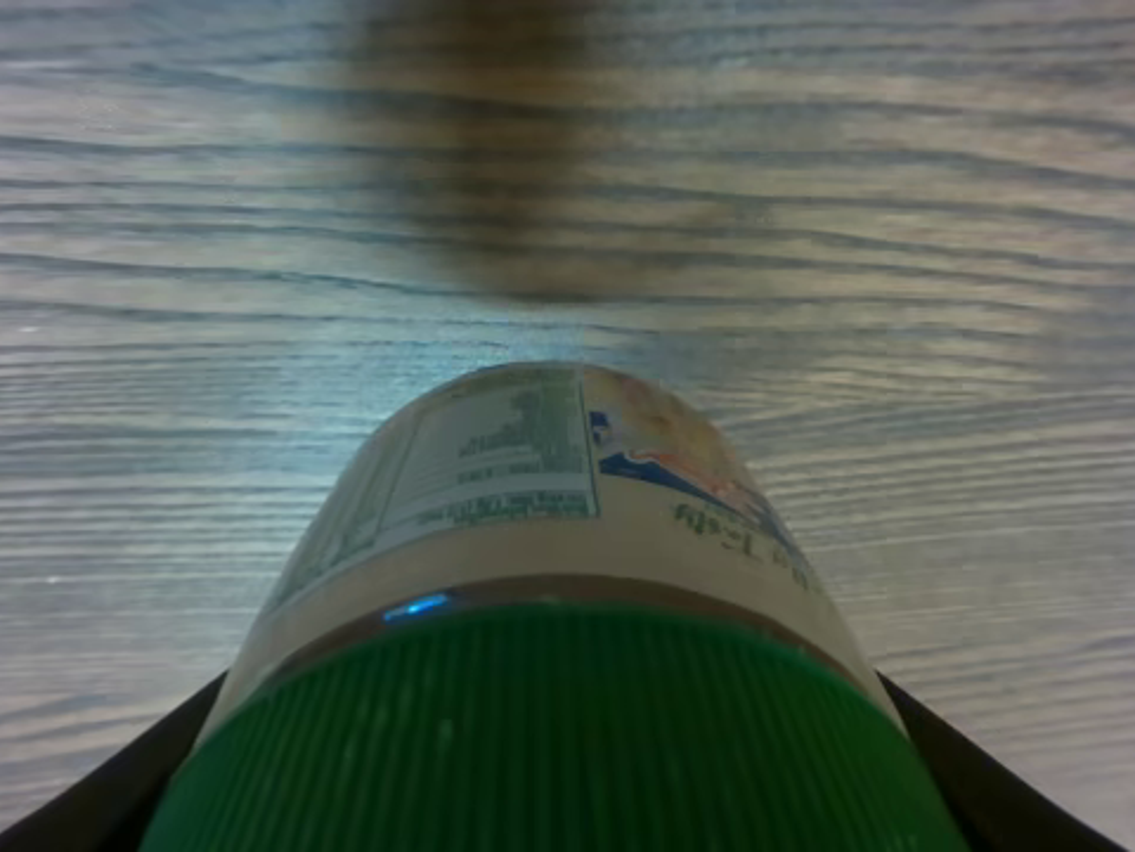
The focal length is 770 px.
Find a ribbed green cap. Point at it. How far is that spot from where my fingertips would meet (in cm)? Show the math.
Where the fingertips would meet: at (575, 705), depth ≈ 9.5 cm
Ribbed green cap: at (533, 725), depth ≈ 5.3 cm
Ahead = object depth − fingertip depth = 5.3 − 9.5 = -4.2 cm
Right of the fingertips ≈ -0.3 cm
Down from the fingertips ≈ -1.4 cm
Total distance = √(ahead² + right² + down²) = √((-4.2)² + (-0.3)² + (-1.4)²) = 4.4 cm
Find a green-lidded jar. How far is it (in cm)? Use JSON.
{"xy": [549, 670], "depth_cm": 5.7}
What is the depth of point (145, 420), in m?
0.164
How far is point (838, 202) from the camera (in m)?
0.149
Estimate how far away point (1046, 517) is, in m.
0.206
